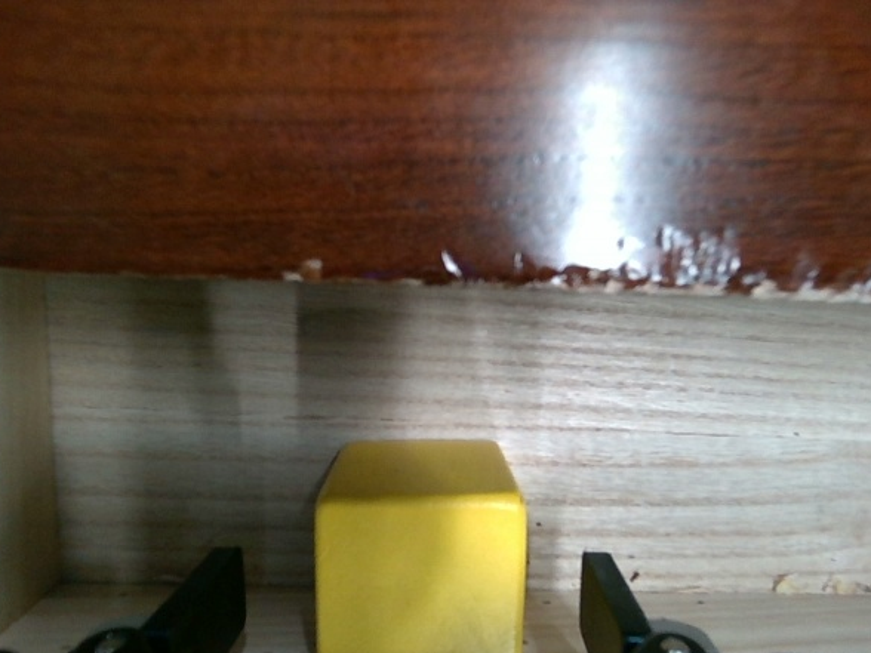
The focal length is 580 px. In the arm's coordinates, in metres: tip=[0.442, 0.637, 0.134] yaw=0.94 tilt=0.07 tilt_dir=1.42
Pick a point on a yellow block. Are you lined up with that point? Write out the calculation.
Yellow block: pixel (419, 518)
Going straight down, the gripper lands at: (417, 566)
Offset right in the image ≈ 0.001 m
Offset up in the image ≈ 0.026 m
Image right, in the arm's axes = (cos(yaw), sin(yaw)) = (cos(0.94), sin(0.94)) = (0.590, 0.808)
Image up, in the arm's axes = (-sin(yaw), cos(yaw)) = (-0.808, 0.590)
Move = offset right × image right + offset up × image up = 0.001 × (0.590, 0.808) + 0.026 × (-0.808, 0.590) = (-0.020, 0.016) m
Target = tip + move = (0.442, 0.637) + (-0.020, 0.016) = (0.422, 0.653) m
Length of the move = √((-0.020)² + 0.016²) = 0.026 m
Lined up (within 0.02 m)? 0.026 ≥ 0.02, so no
